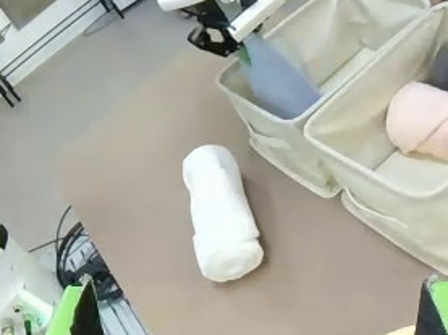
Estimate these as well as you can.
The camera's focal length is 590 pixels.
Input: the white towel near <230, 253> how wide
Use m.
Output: 0.075 m
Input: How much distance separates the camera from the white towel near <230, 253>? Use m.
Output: 0.717 m
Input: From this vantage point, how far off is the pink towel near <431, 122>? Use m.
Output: 0.705 m
